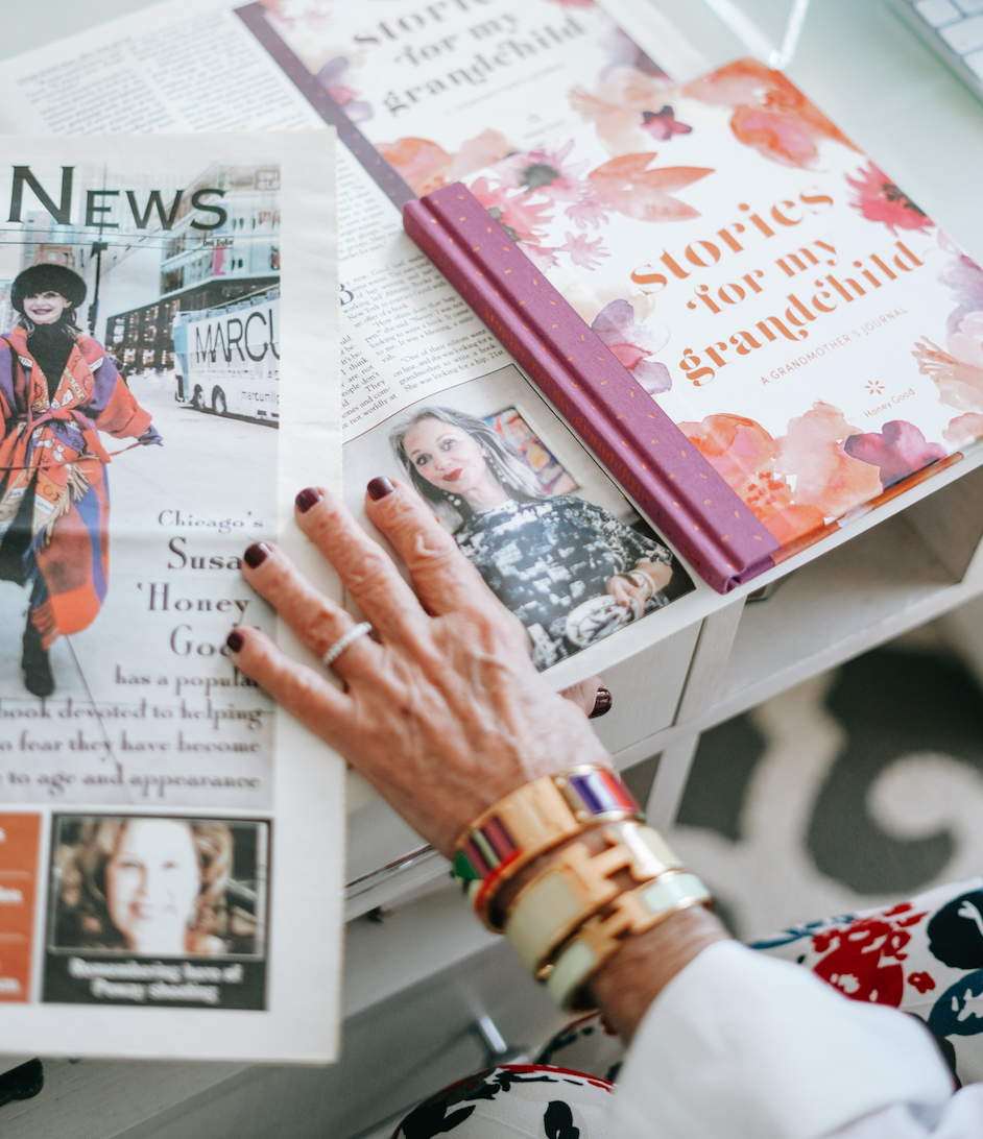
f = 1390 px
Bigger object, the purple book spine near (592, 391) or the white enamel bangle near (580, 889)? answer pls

purple book spine

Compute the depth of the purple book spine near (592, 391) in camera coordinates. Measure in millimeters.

568

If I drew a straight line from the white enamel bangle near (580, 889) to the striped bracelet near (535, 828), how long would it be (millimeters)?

26

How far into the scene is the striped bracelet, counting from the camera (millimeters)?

493

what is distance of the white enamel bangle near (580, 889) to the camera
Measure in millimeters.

484

